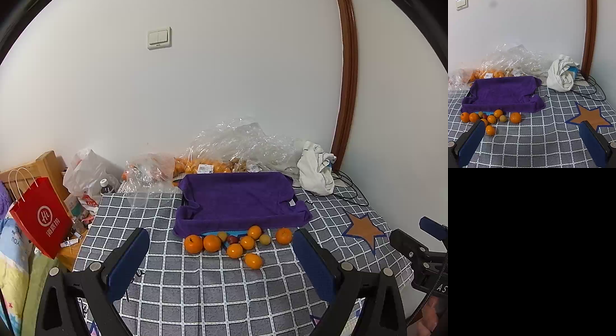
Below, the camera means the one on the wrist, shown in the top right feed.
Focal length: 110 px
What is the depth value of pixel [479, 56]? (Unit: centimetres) Roughly 66.6 cm.
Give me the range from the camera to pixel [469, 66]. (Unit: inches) Roughly 27.4 in.
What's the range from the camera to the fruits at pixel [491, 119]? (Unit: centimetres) Roughly 37.3 cm.
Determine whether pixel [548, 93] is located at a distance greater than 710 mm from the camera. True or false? False.
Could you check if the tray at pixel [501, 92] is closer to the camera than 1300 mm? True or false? True.
